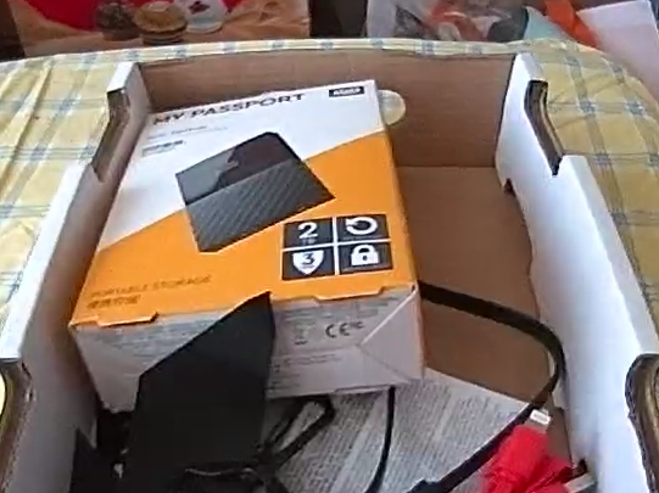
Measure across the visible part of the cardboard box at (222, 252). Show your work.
True size ≈ 9.9 cm
Opposite edges: (88, 269), (406, 230)
Size in pixels = sqrt((406 - 88)^2 + (269 - 230)^2) = 320 px
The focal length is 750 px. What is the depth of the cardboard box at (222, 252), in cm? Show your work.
Depth = focal length * true size / size in pixels = 750 * 9.9 / 320 = 23.2 cm
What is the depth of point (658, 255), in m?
0.298
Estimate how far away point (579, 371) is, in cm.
22.9
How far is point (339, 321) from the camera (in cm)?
20.9
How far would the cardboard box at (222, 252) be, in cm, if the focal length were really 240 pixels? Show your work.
Depth = focal length * true size / size in pixels = 240 * 9.9 / 320 = 7.4 cm
